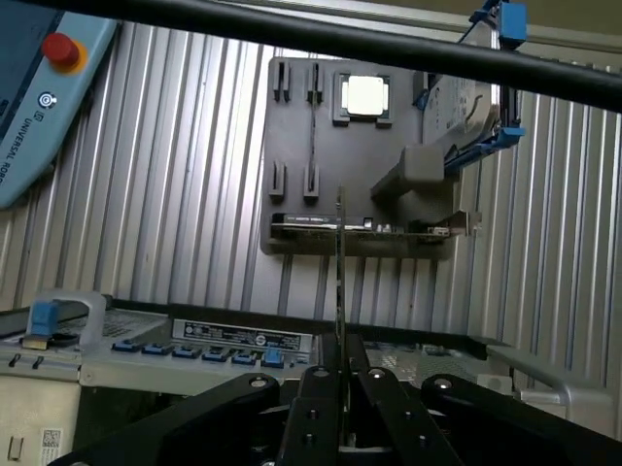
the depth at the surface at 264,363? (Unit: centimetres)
It's roughly 26.8 cm from the lens.
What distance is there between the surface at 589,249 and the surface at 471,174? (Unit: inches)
I'd say 6.1 in.
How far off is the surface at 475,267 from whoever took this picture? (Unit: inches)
Roughly 16.3 in.
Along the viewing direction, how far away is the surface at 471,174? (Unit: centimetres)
42.3 cm from the camera.
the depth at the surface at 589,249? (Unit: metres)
It's roughly 0.421 m from the lens.
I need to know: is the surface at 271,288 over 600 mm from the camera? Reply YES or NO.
NO
